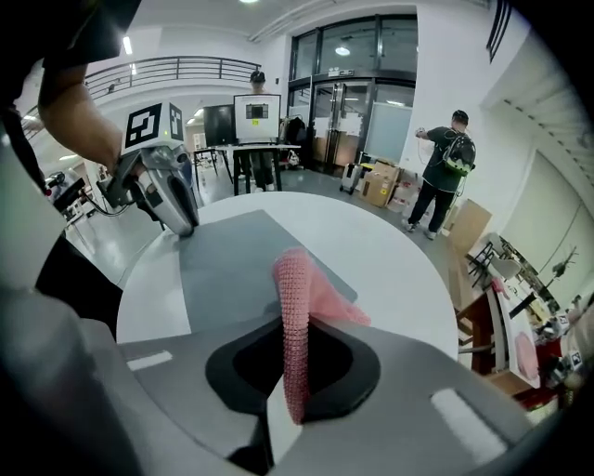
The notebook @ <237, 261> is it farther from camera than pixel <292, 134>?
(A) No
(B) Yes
A
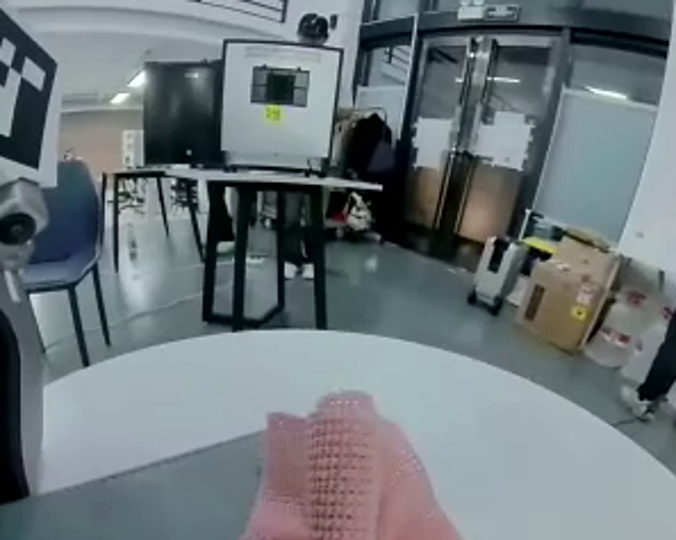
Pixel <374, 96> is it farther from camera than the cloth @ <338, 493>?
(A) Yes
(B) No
A
